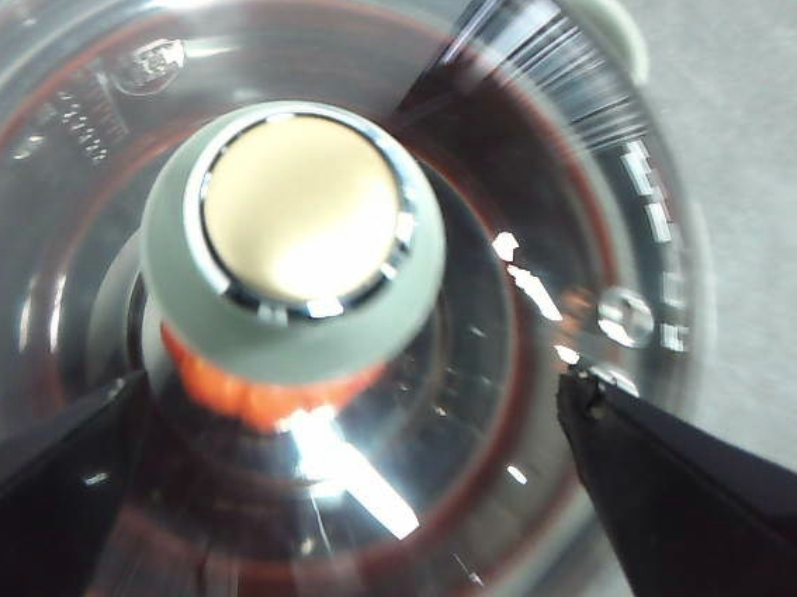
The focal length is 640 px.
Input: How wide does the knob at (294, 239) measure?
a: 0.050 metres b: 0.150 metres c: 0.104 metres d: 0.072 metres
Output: d: 0.072 metres
